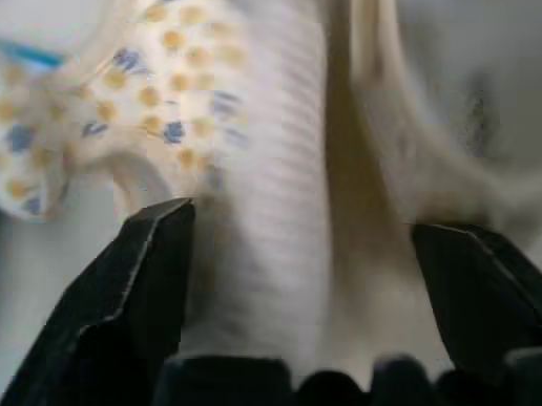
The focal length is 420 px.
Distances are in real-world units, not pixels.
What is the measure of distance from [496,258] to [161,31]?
0.309 ft

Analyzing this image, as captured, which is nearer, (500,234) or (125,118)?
(500,234)

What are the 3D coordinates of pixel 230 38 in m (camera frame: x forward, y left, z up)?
(0.098, 0.009, 0.039)

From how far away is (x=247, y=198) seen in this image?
9.0 cm

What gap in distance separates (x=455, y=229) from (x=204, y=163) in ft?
0.190

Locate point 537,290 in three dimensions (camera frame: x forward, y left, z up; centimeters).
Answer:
(6.3, -4.1, -1.3)

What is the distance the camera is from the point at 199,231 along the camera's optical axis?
9.5 centimetres

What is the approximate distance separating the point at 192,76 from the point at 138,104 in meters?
0.019

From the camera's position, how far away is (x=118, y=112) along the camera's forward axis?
114 mm

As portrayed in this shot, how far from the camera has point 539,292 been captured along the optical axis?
6.2cm

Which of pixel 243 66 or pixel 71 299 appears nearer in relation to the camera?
pixel 71 299

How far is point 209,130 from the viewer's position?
100 mm

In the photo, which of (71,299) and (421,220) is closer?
(71,299)

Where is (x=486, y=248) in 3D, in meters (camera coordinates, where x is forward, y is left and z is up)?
(0.070, -0.037, -0.008)

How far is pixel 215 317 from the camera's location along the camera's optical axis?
0.087 metres

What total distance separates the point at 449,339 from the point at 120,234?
0.214 feet

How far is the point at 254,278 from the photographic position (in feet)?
0.280

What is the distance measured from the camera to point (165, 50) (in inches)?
4.27

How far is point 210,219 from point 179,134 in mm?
27

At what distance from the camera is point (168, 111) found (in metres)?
0.109
